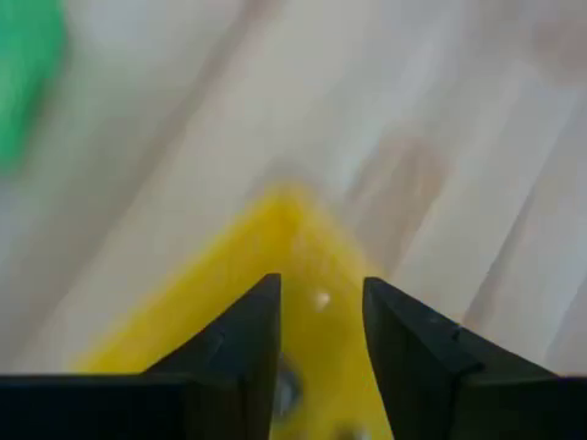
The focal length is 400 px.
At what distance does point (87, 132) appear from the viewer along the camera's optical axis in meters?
0.210

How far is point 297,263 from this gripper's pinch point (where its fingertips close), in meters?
0.100

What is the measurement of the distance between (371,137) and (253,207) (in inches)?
3.04

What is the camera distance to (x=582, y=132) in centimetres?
23.8

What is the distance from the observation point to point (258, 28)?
0.229 m

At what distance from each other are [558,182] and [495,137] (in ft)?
0.146

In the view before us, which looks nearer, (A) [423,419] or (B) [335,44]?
(A) [423,419]

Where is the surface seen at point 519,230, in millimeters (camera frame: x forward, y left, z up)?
(224, -127, -6)

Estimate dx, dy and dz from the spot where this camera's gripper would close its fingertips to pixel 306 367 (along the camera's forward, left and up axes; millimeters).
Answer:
(91, 2, -55)

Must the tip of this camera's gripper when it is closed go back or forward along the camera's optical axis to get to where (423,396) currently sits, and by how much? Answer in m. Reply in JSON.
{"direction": "back", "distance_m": 0.040}

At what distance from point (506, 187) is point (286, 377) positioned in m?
0.162

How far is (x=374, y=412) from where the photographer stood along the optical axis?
7.85 inches

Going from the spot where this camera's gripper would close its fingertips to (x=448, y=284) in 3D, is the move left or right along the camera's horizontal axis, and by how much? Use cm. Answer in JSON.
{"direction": "right", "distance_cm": 7.5}

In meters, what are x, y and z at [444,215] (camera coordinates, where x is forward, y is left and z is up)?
(0.221, -0.084, 0.002)

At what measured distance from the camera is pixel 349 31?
235mm

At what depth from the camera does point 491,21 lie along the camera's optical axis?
0.245 metres

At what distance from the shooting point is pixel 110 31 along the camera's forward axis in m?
0.221

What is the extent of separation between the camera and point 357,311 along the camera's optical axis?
0.680 feet

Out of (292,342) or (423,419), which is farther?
(292,342)

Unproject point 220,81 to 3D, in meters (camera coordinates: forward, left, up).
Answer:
(0.222, 0.041, 0.078)

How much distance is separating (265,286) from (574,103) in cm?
24.3

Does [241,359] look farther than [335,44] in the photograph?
No

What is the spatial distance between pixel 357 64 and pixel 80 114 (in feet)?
0.517

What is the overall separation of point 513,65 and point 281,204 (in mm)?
166

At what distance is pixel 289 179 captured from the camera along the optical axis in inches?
8.51
